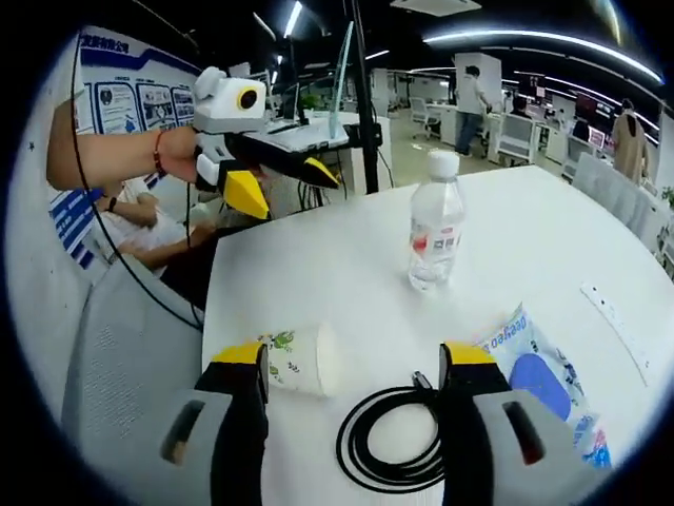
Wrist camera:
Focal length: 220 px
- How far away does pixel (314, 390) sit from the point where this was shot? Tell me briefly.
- The z-distance from the camera to pixel (314, 390) is 162 mm.
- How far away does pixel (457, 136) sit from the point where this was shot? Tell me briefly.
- The z-distance from the camera to pixel (457, 136) is 3078 mm.
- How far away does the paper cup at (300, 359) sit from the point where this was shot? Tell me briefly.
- The z-distance from the camera to the paper cup at (300, 359) is 164 mm.
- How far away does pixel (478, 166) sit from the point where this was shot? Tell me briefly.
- The z-distance from the camera to pixel (478, 166) is 2731 mm.
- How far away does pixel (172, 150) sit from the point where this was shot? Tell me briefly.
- The z-distance from the camera to pixel (172, 150) is 180 mm.
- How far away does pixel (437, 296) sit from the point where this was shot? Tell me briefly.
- The z-distance from the camera to pixel (437, 296) is 270 mm.
